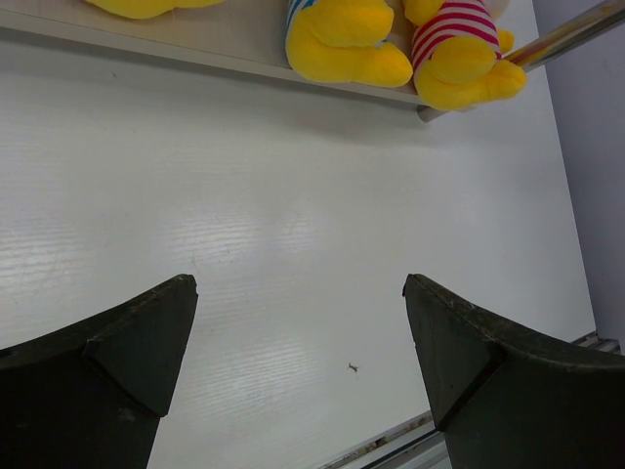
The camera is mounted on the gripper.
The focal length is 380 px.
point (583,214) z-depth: 699mm
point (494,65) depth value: 350mm
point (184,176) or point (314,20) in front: Point (314,20)
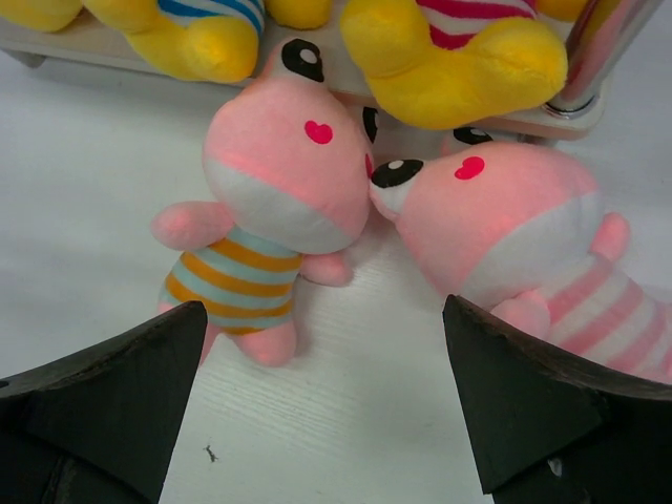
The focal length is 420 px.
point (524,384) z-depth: 86mm
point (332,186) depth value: 221mm
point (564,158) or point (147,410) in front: Point (147,410)
